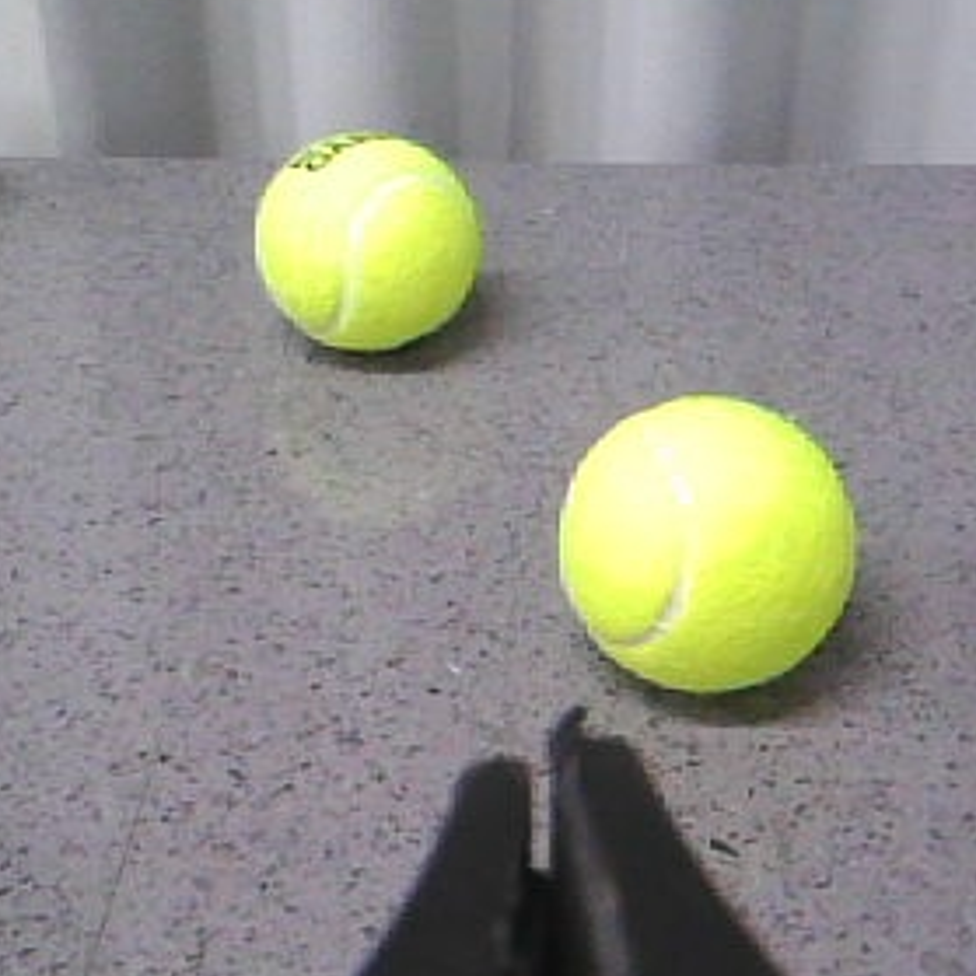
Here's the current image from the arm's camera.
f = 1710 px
> width of the tennis ball at (x=708, y=515)? Tell me briefly.
I'd estimate 6.5 cm.
> How far is the tennis ball at (x=708, y=515) from me, looking through this camera? Tell me briefly.
It's 36.4 cm away.
